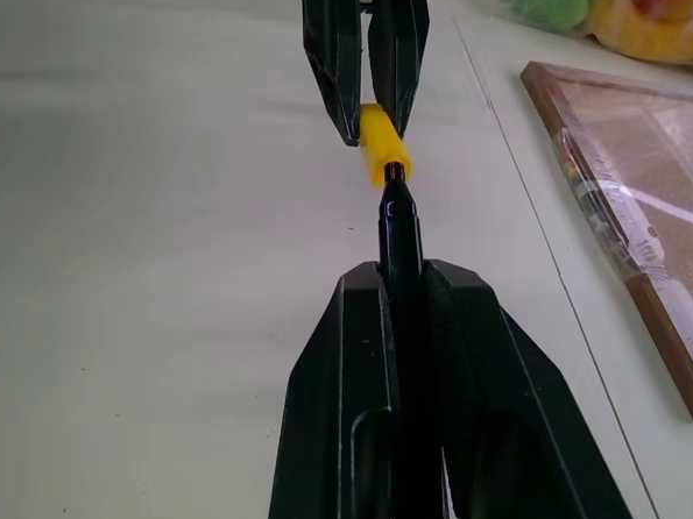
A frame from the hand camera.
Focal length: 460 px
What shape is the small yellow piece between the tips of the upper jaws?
It is roughly a short cylinder.

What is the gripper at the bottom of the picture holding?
A dark pen or marker

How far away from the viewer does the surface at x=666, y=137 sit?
around 44.1 centimeters

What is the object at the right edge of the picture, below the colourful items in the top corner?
It is a flat item with a brown wooden frame, partly covered in clear plastic wrap.

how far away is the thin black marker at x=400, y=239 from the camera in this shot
around 9.7 centimeters

